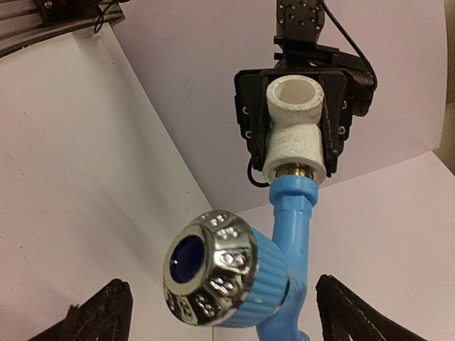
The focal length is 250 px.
Measuring distance in pixels from the image's bottom edge, which of the knob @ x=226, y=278 or the white fitting is farther?
The white fitting
With a dark bar growing down from the image's top, would the knob stay uncovered longer than the white fitting?
Yes
If they were matching objects, which would take up fewer pixels in this wrist-camera shot, the white fitting or the knob?
The white fitting
